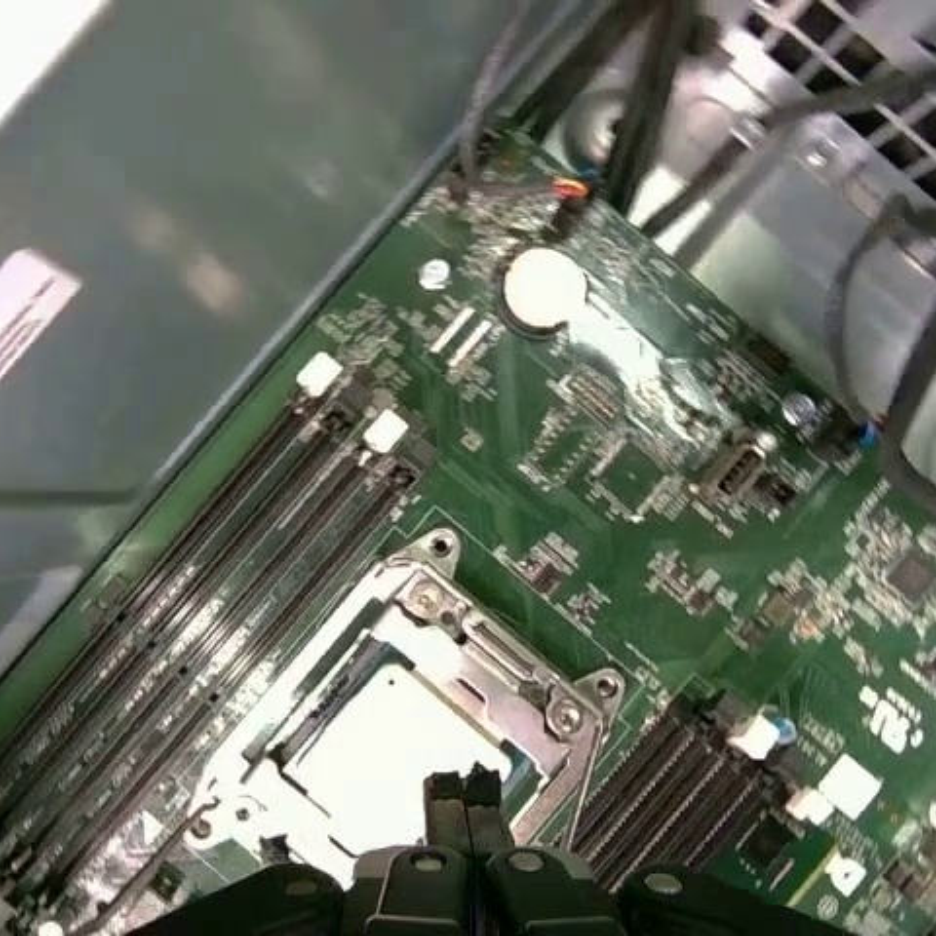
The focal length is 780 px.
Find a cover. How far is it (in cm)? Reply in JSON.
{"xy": [494, 671], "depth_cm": 19.2}
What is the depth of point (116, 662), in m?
0.194
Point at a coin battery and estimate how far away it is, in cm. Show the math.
Position in the image: (543, 287)
Edges: (504, 288), (585, 288)
Size in pixels = 585 − 504 = 81 px
Real size ≈ 2.1 cm
Depth = focal length × real size / size in pixels = 780 × 2.1 / 81 = 20.2 cm
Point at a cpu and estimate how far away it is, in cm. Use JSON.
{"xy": [369, 751], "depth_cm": 18.9}
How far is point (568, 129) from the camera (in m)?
0.217
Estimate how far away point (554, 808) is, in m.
0.195
